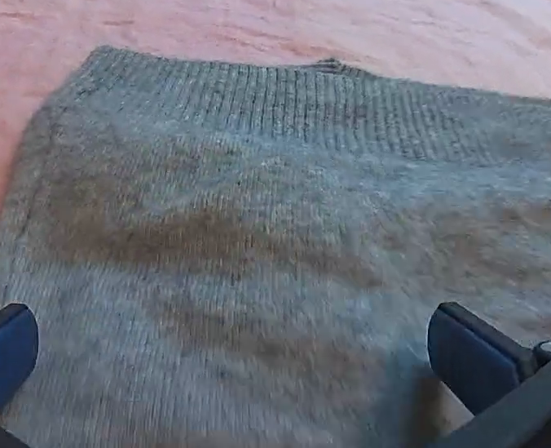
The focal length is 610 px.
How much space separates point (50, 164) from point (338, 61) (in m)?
0.160

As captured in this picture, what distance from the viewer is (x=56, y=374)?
0.516 ft

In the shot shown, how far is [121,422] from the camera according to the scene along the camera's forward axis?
0.151 m

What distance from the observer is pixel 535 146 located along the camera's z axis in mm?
287

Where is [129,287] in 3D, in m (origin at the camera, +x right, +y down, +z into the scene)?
(-0.044, 0.020, 0.183)

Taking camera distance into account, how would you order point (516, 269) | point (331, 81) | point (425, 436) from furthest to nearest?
1. point (331, 81)
2. point (516, 269)
3. point (425, 436)

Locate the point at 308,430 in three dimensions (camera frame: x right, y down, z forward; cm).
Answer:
(0.9, 5.6, 15.9)

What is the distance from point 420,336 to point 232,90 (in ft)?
0.463

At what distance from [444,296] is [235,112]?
0.118 meters

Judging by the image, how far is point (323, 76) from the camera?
0.955ft

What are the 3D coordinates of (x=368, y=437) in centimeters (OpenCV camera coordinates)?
(2.6, 5.9, 15.9)

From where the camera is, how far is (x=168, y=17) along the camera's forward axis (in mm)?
320

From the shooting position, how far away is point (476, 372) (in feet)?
0.399

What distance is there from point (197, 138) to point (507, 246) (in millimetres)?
128

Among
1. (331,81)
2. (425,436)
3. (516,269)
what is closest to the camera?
(425,436)

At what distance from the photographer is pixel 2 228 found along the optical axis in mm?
186

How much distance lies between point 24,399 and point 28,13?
0.752 feet

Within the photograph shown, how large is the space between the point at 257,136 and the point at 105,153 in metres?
0.063

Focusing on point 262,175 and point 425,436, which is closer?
point 425,436

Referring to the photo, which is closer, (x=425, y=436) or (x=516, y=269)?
(x=425, y=436)

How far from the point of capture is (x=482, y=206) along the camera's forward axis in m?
0.236

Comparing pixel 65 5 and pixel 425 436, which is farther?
pixel 65 5

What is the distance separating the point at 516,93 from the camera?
0.328 metres
